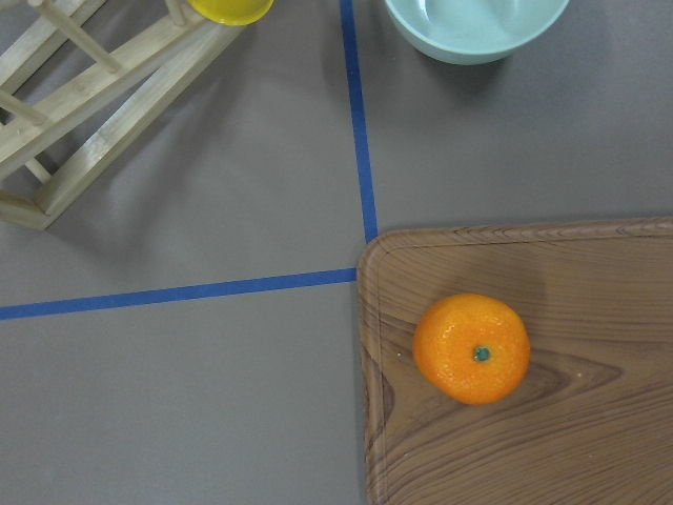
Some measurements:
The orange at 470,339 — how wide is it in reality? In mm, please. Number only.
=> 70
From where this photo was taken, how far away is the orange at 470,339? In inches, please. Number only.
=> 12
